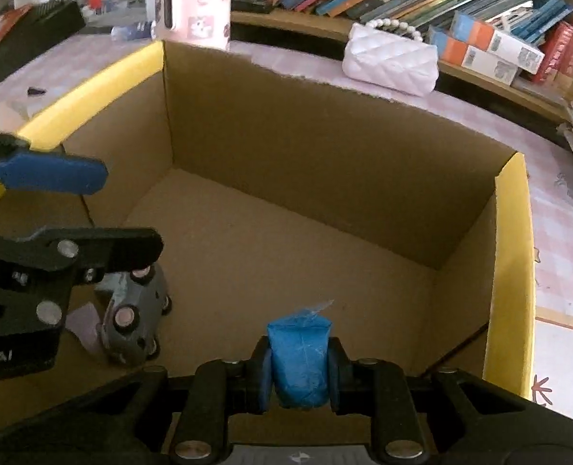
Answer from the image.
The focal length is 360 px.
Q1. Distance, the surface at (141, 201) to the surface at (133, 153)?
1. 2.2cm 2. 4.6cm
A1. 2. 4.6cm

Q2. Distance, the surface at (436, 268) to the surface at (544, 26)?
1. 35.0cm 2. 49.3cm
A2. 2. 49.3cm

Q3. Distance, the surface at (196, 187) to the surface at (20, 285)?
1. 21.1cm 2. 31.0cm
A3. 1. 21.1cm

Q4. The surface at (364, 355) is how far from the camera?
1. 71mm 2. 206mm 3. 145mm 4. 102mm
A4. 2. 206mm

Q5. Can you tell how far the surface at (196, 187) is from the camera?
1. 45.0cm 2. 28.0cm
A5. 2. 28.0cm

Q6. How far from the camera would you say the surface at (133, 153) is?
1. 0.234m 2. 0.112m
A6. 1. 0.234m

